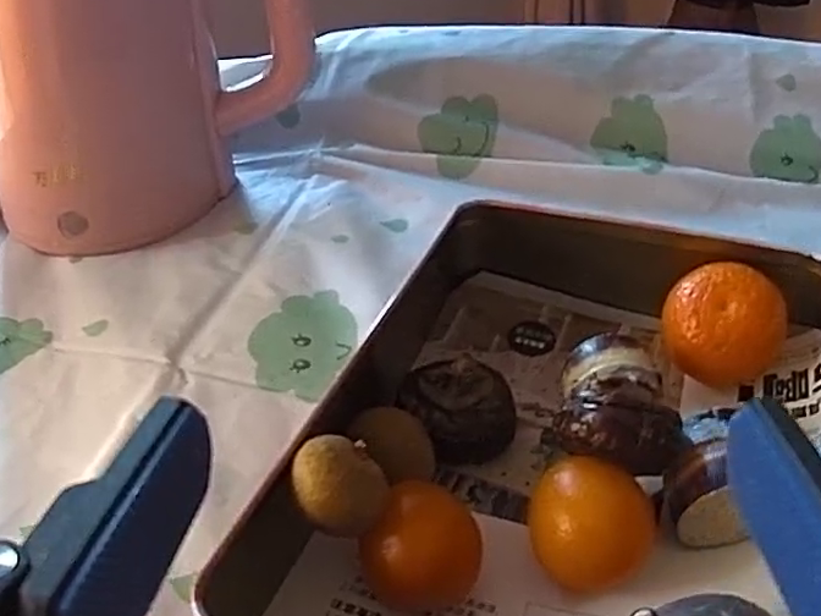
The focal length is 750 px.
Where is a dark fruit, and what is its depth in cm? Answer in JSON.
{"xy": [462, 399], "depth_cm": 23.3}
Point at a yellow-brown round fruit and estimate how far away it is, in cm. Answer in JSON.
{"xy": [340, 488], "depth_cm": 17.6}
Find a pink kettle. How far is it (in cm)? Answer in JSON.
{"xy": [109, 117], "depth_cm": 33.3}
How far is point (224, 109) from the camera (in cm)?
38.4
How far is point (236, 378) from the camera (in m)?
0.271
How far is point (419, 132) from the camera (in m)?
0.419
